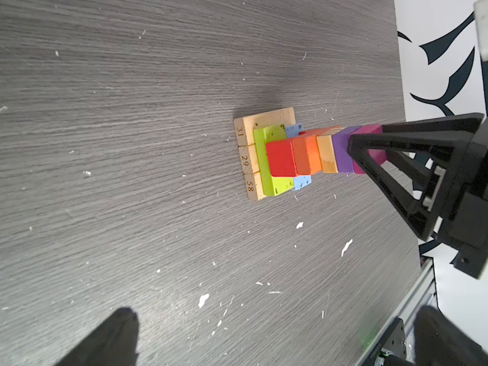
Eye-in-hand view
<question>Say whether the green block seen at <275, 186> is less than 0.36 m from the pincer tips. Write 1 for yes and 0 for no.</question>
<answer>1</answer>
